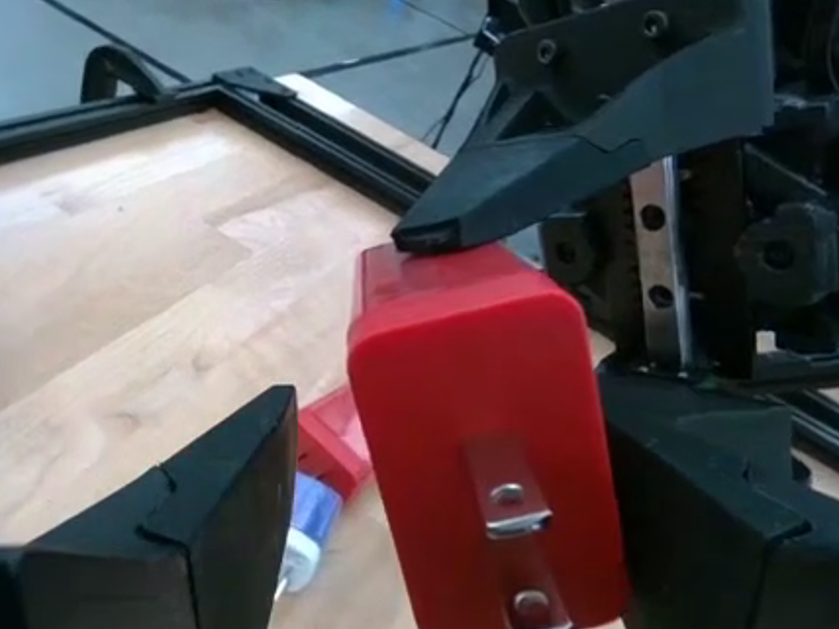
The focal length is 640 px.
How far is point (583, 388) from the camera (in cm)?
7.2
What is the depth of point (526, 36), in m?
0.144
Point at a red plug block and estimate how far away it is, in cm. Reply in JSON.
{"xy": [471, 375], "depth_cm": 7.1}
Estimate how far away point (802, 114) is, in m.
0.132
